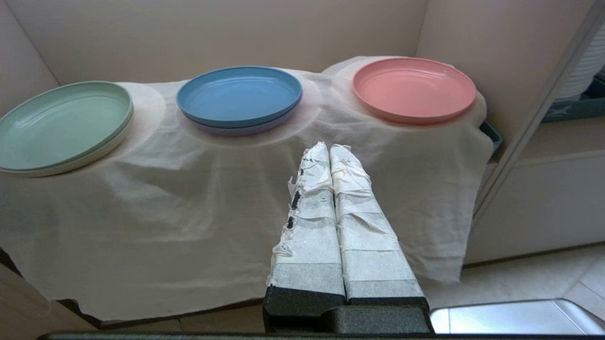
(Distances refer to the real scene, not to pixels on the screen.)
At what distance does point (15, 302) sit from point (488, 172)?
2.857 ft

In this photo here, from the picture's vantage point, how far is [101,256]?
42.4cm

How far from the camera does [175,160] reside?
0.429 metres

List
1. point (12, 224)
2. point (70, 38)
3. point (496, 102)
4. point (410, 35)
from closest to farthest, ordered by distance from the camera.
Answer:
point (12, 224), point (496, 102), point (70, 38), point (410, 35)

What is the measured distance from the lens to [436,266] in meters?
0.551

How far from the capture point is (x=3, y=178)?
0.397 meters

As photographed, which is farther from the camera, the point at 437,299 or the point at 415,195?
the point at 437,299

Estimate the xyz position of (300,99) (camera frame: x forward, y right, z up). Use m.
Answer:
(0.480, -0.005, 0.116)

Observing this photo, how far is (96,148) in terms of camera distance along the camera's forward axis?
403mm

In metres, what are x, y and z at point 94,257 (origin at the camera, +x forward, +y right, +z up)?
(0.424, -0.291, -0.117)

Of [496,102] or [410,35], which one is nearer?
[496,102]

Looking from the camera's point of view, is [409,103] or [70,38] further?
[70,38]

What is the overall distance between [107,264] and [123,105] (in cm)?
23.8

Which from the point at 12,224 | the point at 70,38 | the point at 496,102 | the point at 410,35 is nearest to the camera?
the point at 12,224

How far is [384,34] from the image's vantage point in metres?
0.692

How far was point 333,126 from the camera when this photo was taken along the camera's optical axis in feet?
1.549

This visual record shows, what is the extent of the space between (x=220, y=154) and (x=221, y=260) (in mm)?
157

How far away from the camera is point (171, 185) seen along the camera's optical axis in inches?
16.71

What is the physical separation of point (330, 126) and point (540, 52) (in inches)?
11.67

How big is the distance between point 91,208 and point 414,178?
46.3cm

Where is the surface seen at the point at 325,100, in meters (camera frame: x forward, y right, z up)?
(0.502, 0.036, 0.119)

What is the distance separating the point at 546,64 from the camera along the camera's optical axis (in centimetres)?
40.1

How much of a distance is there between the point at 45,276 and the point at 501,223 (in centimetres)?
82.6
